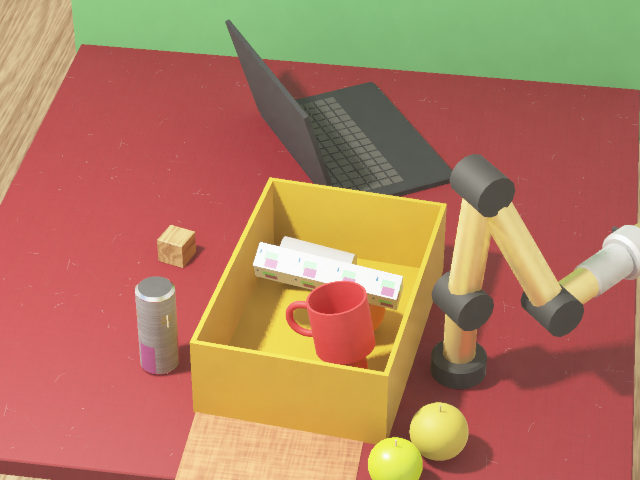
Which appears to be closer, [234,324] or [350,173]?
[234,324]

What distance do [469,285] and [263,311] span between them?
0.350 meters

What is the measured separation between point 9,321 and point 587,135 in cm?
98.7

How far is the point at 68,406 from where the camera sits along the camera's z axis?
7.781 feet

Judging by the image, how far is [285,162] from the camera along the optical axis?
2827mm

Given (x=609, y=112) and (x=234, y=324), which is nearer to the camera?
(x=234, y=324)

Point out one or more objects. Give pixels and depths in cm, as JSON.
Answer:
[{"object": "cube", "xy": [176, 246], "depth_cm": 258.9}, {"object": "mug", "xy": [337, 322], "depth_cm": 230.1}]

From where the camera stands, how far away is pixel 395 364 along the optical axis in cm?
228.6

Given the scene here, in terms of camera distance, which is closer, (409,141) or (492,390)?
(492,390)

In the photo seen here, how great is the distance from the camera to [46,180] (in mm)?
2786

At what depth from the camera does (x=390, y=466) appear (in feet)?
7.242

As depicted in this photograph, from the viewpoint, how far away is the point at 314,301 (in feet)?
7.730

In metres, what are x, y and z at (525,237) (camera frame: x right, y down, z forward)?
(0.261, -0.003, 2.274)

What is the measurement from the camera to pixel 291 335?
97.80 inches

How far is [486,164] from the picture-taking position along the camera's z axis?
7.350 ft

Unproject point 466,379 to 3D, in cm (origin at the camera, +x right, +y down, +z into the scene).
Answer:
(19.5, 18.6, 238.5)

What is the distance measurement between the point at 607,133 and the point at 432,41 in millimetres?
338

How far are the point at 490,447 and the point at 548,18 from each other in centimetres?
90.9
